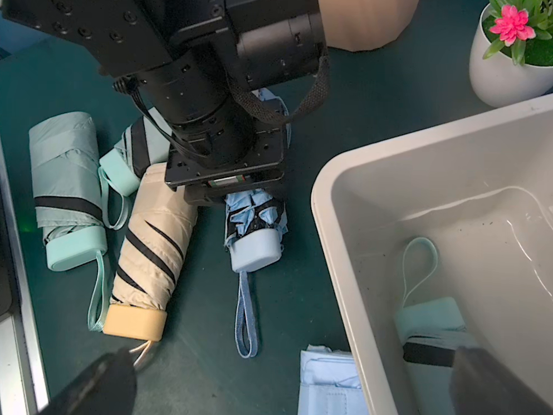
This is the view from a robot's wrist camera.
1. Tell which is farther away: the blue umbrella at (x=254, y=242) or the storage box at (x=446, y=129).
blue umbrella
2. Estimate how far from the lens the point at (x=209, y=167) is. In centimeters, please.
29.6
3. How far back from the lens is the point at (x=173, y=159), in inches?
12.4
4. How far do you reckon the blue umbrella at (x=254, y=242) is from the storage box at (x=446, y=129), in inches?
7.2
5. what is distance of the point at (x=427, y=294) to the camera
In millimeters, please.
350
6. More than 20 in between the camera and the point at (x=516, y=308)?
No
